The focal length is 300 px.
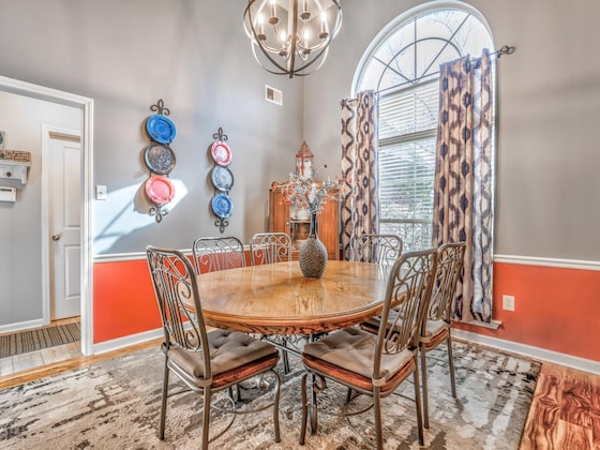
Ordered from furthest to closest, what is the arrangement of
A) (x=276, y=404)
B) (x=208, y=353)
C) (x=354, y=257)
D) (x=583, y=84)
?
1. (x=354, y=257)
2. (x=583, y=84)
3. (x=276, y=404)
4. (x=208, y=353)

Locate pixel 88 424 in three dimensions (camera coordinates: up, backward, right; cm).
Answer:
(-108, -158, -114)

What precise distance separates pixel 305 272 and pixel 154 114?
7.06 ft

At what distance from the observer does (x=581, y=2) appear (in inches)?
92.1

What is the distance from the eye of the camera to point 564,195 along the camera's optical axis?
241 cm

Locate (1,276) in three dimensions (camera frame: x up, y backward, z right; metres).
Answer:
(-0.51, -2.83, -2.93)

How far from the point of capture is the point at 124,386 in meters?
1.97

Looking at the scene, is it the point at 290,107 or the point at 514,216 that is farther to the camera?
the point at 290,107

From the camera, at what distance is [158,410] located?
5.62 ft

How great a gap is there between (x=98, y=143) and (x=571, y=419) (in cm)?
370

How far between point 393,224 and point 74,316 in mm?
3798

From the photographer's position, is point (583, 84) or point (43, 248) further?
point (43, 248)

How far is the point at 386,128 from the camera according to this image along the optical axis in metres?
3.52

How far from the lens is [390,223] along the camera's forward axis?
11.5ft

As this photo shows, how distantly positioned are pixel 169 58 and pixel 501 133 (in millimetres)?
3116

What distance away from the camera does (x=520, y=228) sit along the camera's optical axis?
2.61 metres

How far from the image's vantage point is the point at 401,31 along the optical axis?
345 cm

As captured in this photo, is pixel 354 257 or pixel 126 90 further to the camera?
pixel 354 257

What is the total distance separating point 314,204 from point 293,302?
2.40ft

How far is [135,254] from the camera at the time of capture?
269cm

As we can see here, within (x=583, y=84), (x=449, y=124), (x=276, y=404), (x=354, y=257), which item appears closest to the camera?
(x=276, y=404)

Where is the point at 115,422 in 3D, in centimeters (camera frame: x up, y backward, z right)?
(-107, -160, -101)

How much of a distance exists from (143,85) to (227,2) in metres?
1.52
